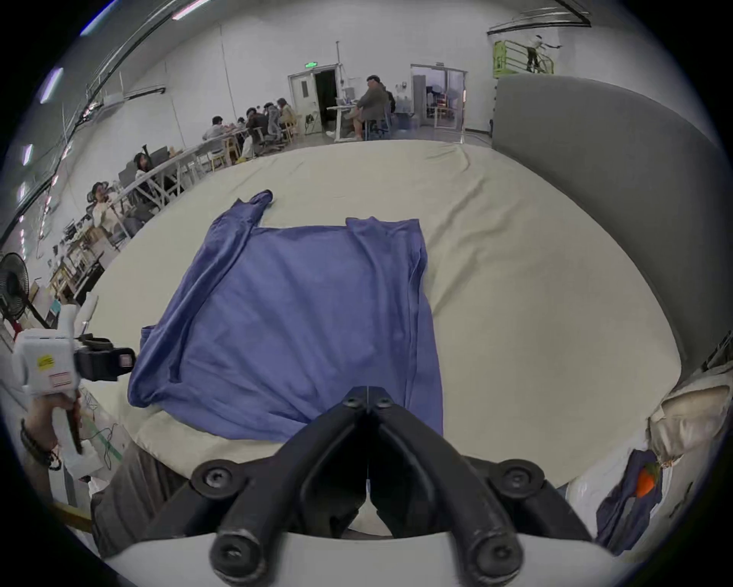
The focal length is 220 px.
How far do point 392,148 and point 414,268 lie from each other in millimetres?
883

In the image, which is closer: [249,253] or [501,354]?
[501,354]

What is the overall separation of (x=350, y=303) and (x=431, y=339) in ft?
0.354

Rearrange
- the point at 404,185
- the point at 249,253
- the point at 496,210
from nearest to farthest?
the point at 249,253, the point at 496,210, the point at 404,185

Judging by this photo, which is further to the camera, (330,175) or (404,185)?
(330,175)

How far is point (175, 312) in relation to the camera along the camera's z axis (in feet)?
0.839

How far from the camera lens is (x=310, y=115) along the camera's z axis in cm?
478.6

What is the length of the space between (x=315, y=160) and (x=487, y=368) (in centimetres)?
96.0

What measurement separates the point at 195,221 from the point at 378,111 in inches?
152.19

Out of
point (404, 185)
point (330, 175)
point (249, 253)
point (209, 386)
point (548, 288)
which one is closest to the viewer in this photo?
point (209, 386)

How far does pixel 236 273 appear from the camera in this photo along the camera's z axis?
32.9 cm

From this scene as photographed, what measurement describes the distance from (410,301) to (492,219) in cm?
31.1

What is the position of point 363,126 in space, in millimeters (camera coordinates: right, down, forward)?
(-52, -3099, 3253)

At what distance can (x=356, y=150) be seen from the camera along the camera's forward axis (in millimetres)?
876

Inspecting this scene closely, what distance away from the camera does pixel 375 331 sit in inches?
9.49

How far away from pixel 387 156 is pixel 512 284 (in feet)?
2.390

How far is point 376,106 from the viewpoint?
285.4cm

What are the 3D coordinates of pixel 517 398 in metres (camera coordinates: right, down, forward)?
(0.162, 0.112, 0.178)

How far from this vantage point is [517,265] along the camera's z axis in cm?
30.5

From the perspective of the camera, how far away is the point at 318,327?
0.823 ft

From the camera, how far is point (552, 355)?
199 mm

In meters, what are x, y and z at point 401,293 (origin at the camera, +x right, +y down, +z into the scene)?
(0.045, 0.000, 0.272)

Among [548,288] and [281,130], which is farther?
[281,130]
